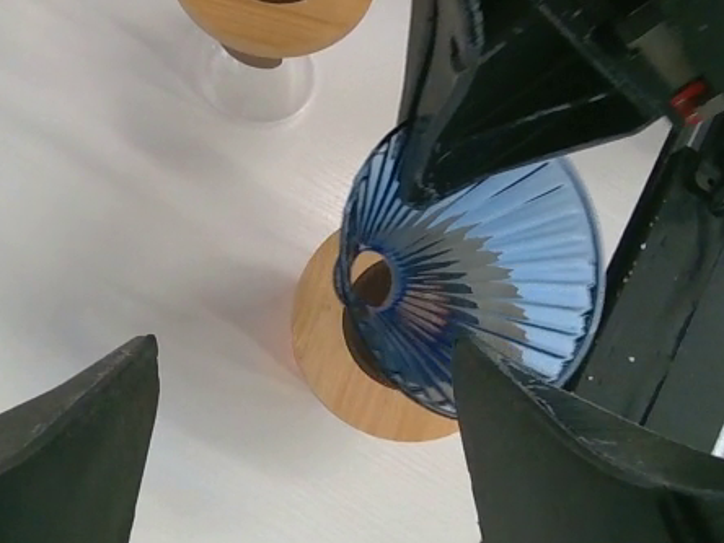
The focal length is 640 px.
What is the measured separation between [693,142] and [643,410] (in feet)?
0.745

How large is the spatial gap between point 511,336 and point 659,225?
1.202 ft

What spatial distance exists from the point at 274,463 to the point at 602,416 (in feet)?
1.212

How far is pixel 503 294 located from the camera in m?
0.231

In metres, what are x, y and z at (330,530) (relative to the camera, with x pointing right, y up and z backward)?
(-0.022, -0.179, -0.438)

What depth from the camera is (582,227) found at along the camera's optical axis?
217mm

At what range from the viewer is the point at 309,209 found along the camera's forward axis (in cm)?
47.1

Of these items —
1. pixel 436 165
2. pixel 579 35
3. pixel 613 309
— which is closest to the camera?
pixel 579 35

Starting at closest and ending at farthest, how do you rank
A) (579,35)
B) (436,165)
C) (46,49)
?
(579,35), (436,165), (46,49)

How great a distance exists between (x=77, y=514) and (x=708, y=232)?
0.553 m

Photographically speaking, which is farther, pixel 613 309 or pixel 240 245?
pixel 613 309

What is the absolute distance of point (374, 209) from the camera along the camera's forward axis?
0.715ft

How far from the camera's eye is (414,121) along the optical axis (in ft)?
0.644

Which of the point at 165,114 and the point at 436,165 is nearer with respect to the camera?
the point at 436,165

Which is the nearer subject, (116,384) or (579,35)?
(116,384)

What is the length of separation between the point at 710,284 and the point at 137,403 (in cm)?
51.5

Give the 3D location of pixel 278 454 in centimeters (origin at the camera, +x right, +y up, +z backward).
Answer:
(-5.9, -12.7, -43.8)

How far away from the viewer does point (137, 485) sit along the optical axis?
126 mm

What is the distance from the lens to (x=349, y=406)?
314 millimetres

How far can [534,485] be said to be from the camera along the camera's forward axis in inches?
3.87

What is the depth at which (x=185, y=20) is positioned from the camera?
1.554ft

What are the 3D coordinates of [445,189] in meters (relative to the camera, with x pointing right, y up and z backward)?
(0.027, 0.027, -0.212)

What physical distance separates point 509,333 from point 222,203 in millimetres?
288
